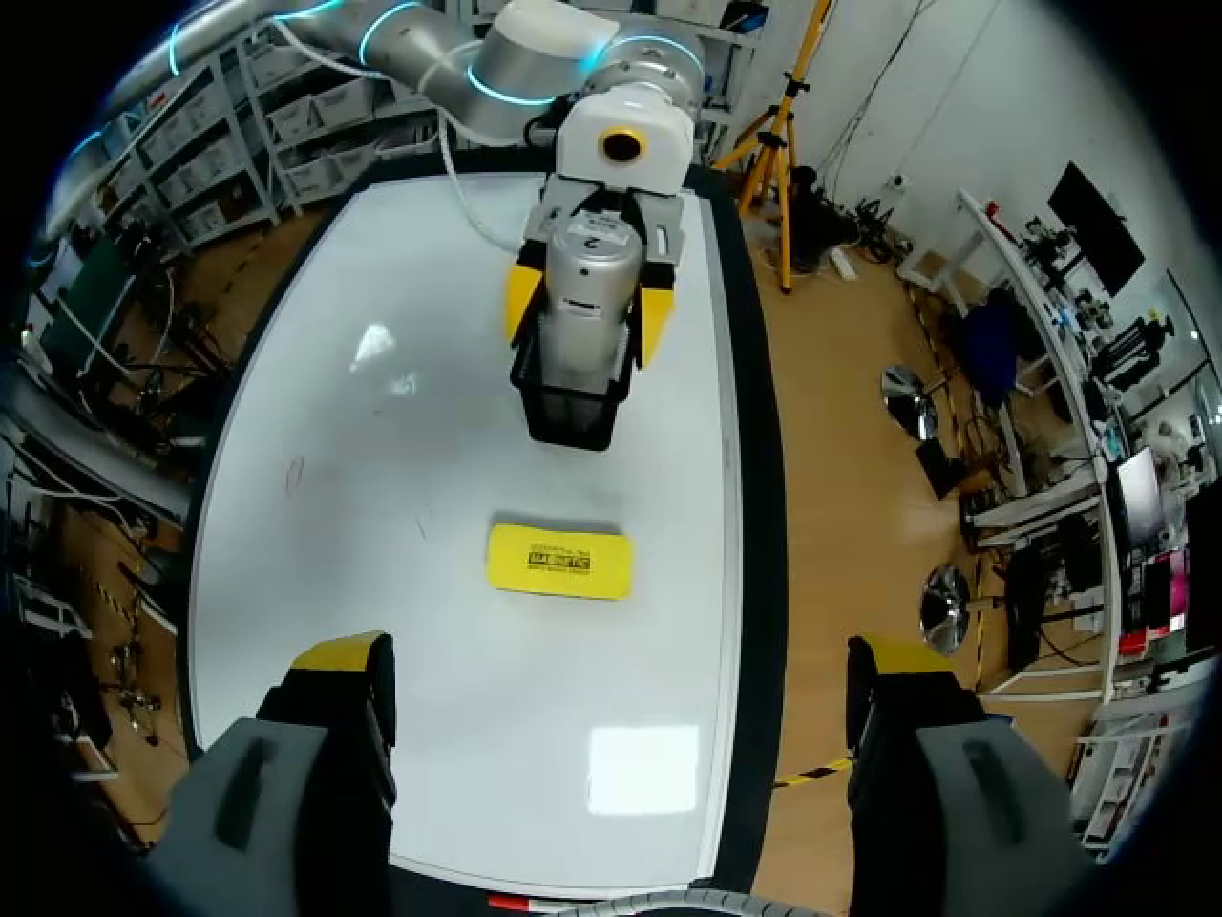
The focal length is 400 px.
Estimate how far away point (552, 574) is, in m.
0.28
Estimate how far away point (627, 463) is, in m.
0.35
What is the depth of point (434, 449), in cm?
33.3
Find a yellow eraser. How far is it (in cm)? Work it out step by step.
Pixel: (583, 564)
Opposite edges: (487, 555), (631, 569)
Size in the image = sqrt((631 - 487)^2 + (569 - 555)^2) = 145 px
True size ≈ 10.8 cm
Depth = focal length * true size / size in the image = 400 * 10.8 / 145 = 29.8 cm
